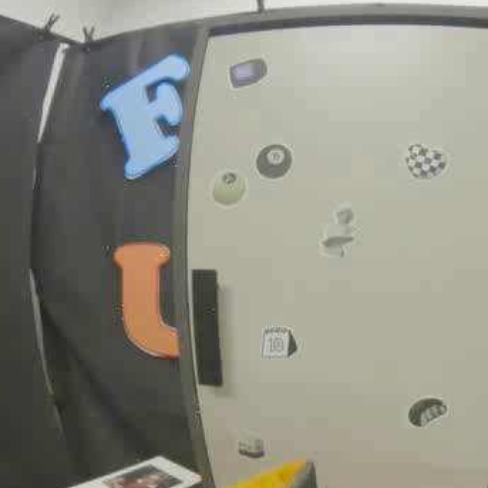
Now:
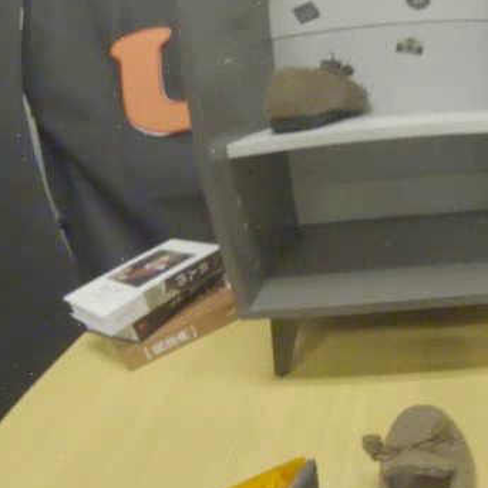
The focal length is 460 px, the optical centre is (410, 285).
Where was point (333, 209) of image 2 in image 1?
hidden
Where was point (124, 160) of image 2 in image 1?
[119, 368]
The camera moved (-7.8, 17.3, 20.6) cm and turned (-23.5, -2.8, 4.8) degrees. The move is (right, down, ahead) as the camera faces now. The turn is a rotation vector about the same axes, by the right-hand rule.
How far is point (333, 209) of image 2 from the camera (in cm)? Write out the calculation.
Match in image 1: hidden, so can't triangulate
Depth: about 74.0 cm
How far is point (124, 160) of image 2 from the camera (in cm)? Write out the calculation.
Match in image 1: (119, 368)
Lens distortion: too large to triangulate
Depth: about 81.9 cm
